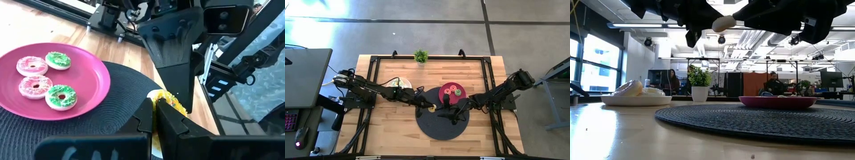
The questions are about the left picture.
Question: For alignment with the pink plate seen at (100, 84), what lateral step should the arm take in centimetres?
Answer: Left 10.9 cm

Question: How far forward must the end effector still travel before its fingertips draw level with the pink plate seen at (100, 84) in centimetres?
Answer: Around 21.0 cm

